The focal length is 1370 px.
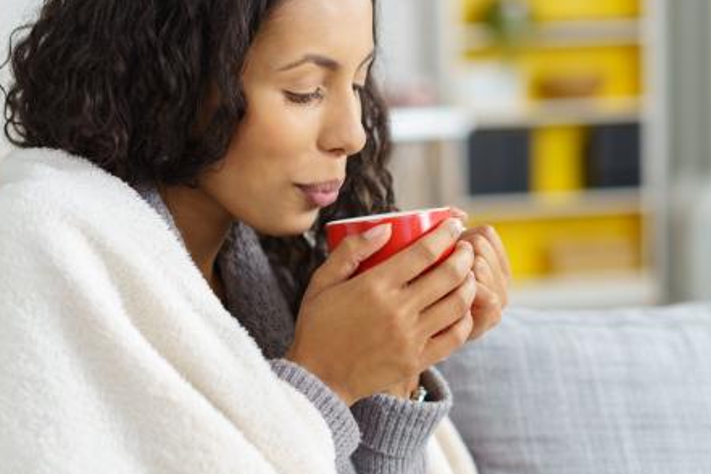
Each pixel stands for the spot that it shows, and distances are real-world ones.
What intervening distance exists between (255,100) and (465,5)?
4.82 metres

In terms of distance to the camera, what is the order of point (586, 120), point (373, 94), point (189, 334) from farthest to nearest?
point (586, 120) → point (373, 94) → point (189, 334)

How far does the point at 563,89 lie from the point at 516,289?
2.77ft

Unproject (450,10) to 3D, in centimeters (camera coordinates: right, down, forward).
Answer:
(38, -91, 550)

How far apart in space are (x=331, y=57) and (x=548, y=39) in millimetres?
4819

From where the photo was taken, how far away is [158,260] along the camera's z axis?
946 mm

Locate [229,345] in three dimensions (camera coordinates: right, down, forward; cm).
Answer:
(-9, 7, 94)

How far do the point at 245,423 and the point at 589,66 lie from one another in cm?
505

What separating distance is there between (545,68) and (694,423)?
15.2ft

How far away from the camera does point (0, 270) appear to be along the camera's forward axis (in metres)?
0.89

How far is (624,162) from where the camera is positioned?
5691 mm

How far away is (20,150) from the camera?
3.39 ft

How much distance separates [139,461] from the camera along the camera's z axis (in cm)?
89

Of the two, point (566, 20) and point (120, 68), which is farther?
point (566, 20)

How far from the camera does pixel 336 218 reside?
4.10 ft

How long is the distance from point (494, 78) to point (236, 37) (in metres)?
4.74

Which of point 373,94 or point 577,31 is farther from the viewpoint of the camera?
point 577,31

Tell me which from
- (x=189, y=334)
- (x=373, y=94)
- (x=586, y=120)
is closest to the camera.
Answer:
(x=189, y=334)

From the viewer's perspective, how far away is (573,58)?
5.80 meters

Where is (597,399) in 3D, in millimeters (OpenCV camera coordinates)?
(230, 154, 1299)

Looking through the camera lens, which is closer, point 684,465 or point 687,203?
point 684,465

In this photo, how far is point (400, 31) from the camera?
5.65 m

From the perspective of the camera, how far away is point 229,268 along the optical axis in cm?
119
